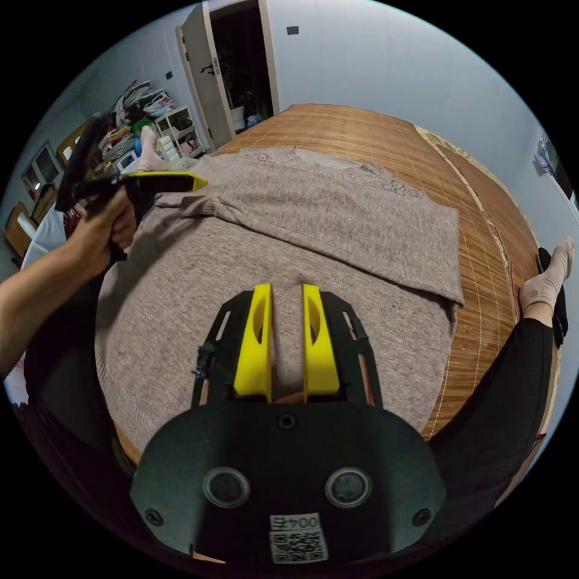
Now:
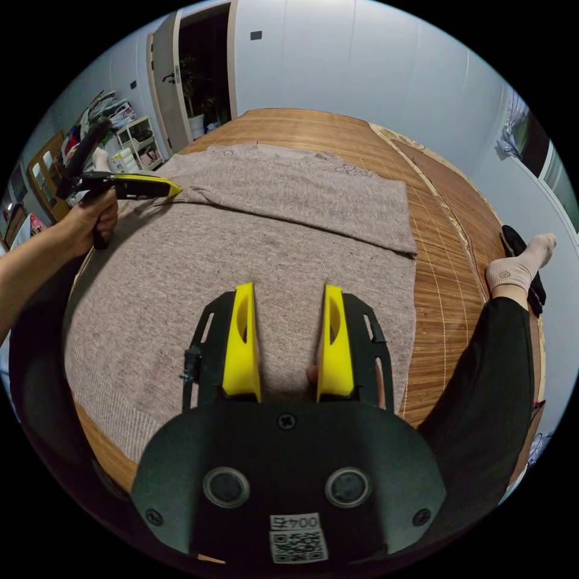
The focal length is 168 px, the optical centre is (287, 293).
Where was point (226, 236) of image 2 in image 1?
[257, 271]
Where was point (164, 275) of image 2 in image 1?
[189, 306]
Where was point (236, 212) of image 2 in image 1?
[269, 238]
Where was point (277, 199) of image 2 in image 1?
[317, 225]
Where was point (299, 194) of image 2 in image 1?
[342, 221]
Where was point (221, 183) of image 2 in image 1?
[254, 198]
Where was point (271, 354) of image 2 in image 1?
hidden
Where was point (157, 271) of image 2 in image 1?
[182, 299]
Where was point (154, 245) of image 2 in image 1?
[180, 267]
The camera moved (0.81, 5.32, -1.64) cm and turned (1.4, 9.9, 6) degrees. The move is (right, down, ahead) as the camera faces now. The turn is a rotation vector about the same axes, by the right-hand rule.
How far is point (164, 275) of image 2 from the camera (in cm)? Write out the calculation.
In image 1: (189, 306)
Lens distortion: too large to triangulate
Estimated depth ≈ 16.5 cm
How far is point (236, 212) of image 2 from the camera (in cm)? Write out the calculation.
In image 1: (269, 238)
Lens distortion: too large to triangulate
Estimated depth ≈ 21.0 cm
